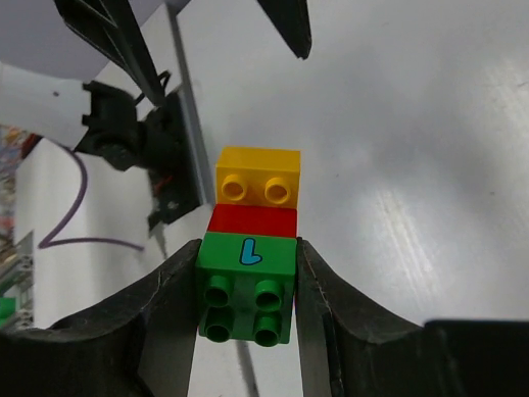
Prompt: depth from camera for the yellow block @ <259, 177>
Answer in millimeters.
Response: Approximately 148 millimeters.

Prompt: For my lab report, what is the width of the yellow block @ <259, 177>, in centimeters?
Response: Best guess: 3 centimeters.

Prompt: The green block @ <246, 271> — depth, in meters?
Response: Around 0.12 meters.

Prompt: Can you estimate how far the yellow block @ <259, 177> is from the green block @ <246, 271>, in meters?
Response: Around 0.04 meters, point to point.

